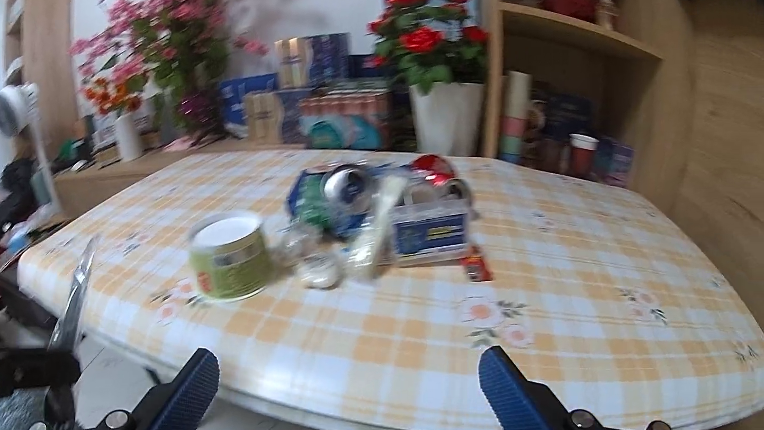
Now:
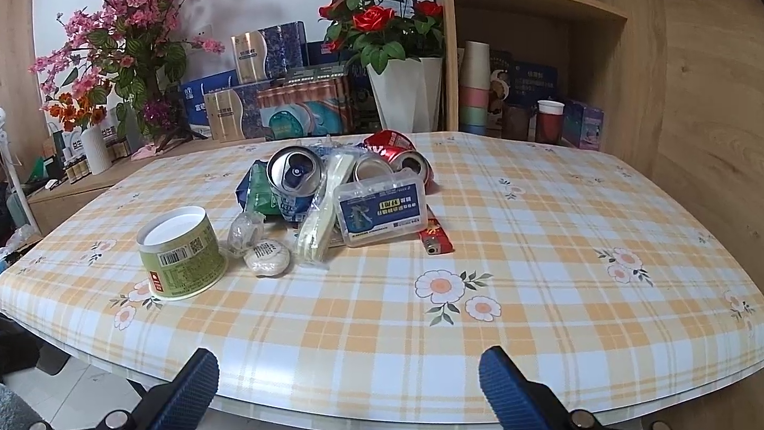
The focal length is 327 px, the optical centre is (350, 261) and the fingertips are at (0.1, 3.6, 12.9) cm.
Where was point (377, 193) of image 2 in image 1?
[429, 219]
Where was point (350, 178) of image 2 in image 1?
[402, 201]
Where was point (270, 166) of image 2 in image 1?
[325, 180]
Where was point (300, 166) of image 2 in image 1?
[355, 184]
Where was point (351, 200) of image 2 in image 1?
[404, 223]
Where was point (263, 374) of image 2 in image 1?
[314, 382]
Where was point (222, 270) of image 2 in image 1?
[270, 277]
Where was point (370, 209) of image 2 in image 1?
[421, 233]
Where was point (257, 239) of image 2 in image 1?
[307, 251]
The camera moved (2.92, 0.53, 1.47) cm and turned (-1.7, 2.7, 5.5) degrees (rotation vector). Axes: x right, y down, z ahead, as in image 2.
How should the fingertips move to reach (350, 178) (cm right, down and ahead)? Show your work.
Same point in image 1: (402, 201)
Lens distortion: small
Without the rotation = (402, 201) rotated by (1.7, -2.7, -5.5) degrees = (380, 187)
Shift in x = 380 − 350 = 30 px
Pixels from centre = 380 − 350 = 30 px
Depth = (focal length × move right − pixels from centre × move ahead) ÷ shift = (327 × 2.92 − 30 × 1.47) ÷ 30 = (954.84 − 44.1) ÷ 30 = 910.74 ÷ 30 = 30.4 cm
Right of the camera ≈ 0.0 cm
Down from the camera ≈ -7.9 cm
Offset = (right, down, depth) − fingertips = (0.0, -7.9, 30.4) − (0.1, 3.6, 12.9) = (-0.1, -11.5, 17.5) cm
Is that point where the fingertips would close? no
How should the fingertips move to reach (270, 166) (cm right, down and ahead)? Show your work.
Same point in image 1: (325, 180)
Lens distortion: too large to triangulate
Depth by eye ≈ 28.5 cm
Right of the camera ≈ -7.4 cm
Down from the camera ≈ -8.7 cm
Offset = (right, down, depth) − fingertips = (-7.4, -8.7, 28.5) − (0.1, 3.6, 12.9) = (-7.5, -12.3, 15.6) cm
Is that point where the fingertips would close? no
